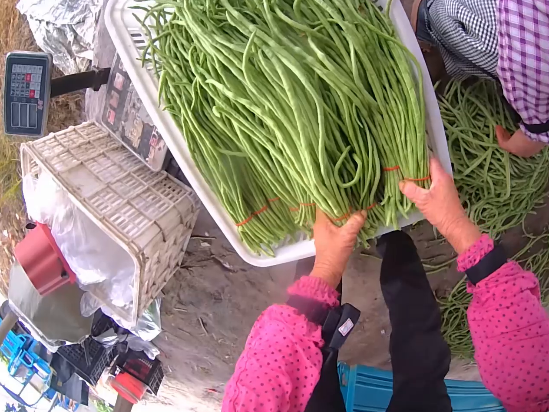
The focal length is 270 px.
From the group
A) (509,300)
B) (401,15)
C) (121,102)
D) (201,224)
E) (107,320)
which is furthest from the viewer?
(107,320)

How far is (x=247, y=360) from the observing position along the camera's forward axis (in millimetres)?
299

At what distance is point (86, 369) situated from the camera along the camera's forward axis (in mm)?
1044

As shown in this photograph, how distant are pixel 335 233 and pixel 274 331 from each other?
0.163m

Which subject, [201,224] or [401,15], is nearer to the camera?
[401,15]

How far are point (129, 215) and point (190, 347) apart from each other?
3.981 feet

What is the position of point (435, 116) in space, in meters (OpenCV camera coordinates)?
(0.234, -0.130, 0.324)

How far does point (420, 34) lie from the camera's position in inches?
18.18

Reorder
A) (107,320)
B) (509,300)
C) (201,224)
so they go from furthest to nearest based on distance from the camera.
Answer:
(107,320), (201,224), (509,300)

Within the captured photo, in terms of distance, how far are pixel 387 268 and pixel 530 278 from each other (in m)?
0.400

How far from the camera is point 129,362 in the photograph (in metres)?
1.779

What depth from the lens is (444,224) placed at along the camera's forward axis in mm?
291

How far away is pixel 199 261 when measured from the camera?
3.423ft

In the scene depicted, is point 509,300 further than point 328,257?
No

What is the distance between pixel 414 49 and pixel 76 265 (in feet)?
3.030

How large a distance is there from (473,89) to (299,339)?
2.115 ft

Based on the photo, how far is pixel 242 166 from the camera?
467mm

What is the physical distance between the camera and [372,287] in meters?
0.911

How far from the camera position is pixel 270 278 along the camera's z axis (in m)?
0.998

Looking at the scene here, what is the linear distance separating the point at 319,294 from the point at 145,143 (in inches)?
25.17

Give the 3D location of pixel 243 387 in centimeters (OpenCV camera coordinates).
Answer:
(-4.1, 21.4, 26.2)

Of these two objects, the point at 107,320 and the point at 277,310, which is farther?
the point at 107,320

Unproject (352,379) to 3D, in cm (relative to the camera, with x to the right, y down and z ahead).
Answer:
(22.7, 53.8, 67.4)
